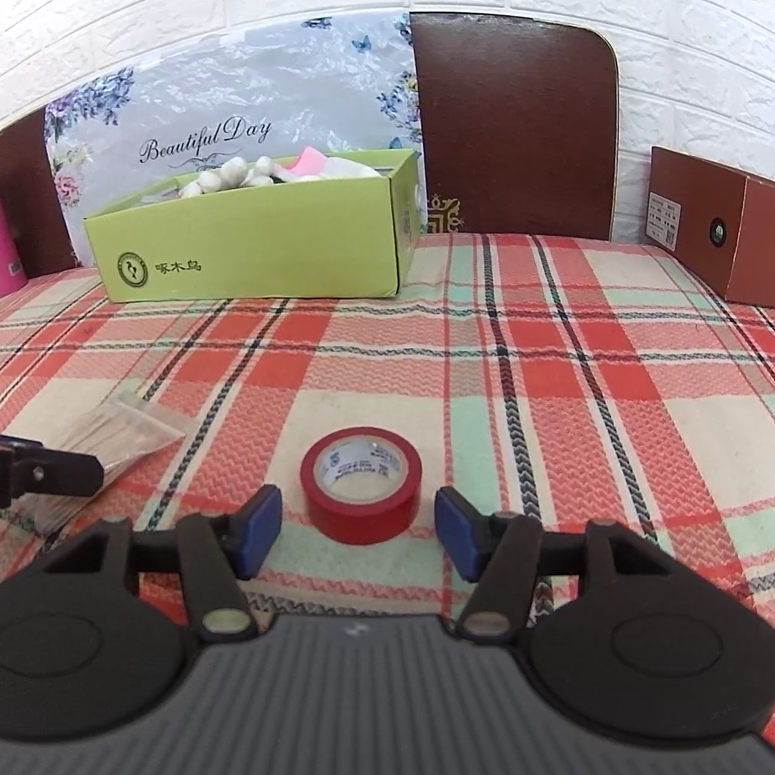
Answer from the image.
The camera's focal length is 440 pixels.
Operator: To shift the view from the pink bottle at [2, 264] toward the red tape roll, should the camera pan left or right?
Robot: Right
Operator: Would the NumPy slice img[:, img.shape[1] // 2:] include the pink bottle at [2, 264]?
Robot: No
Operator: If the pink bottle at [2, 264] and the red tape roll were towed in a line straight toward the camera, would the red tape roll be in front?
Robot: Yes
